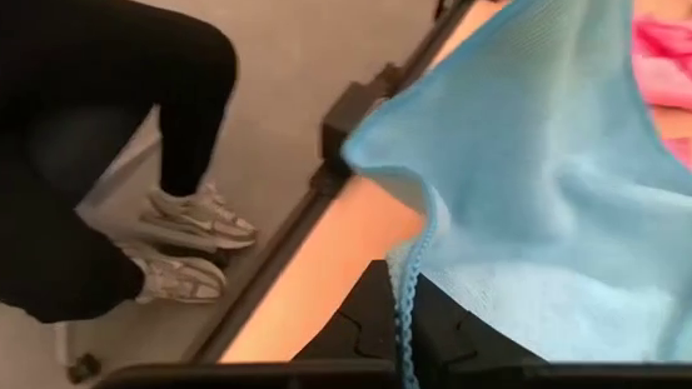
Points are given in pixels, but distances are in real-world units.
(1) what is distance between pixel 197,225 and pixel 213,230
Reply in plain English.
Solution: They're about 4.0 centimeters apart.
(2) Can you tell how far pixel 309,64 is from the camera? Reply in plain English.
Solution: 141.2 centimeters from the camera.
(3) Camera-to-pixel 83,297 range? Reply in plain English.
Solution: About 61.7 centimeters.
